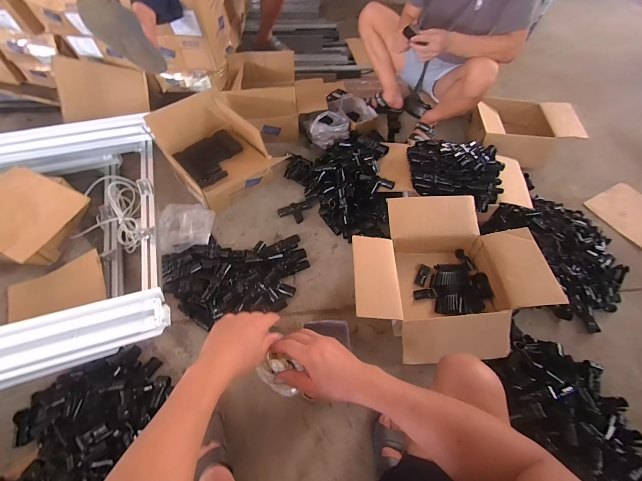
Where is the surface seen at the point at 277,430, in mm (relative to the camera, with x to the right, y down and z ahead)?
(-119, 518, 778)

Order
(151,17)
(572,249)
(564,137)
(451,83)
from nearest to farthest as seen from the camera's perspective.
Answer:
(151,17), (572,249), (451,83), (564,137)

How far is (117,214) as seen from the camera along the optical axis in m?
1.035

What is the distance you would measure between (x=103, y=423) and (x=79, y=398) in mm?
105

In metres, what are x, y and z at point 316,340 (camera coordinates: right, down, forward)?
(-0.007, 0.158, 0.452)

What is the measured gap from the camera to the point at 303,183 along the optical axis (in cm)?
113.8

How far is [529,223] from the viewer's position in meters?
1.063

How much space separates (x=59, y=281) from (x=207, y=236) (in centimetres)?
45.6

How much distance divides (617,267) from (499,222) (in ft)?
1.545

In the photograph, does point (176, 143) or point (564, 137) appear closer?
point (176, 143)

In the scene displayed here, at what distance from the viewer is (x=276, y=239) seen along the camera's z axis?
1.070 meters

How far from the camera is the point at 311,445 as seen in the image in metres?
0.769

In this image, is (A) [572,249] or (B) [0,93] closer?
(A) [572,249]

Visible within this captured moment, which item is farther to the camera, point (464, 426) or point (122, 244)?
point (122, 244)

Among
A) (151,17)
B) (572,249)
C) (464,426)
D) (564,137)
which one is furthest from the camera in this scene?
(564,137)

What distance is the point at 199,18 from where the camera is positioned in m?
1.003

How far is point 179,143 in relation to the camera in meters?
1.112

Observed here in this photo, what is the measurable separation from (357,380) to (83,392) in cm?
78.0

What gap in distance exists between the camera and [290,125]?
1.266 m

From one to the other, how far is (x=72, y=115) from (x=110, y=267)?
0.697 m

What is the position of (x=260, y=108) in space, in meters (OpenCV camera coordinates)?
(-0.251, -0.549, 1.187)

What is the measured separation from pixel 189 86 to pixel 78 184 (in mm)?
595

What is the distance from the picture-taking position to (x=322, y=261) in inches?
40.99
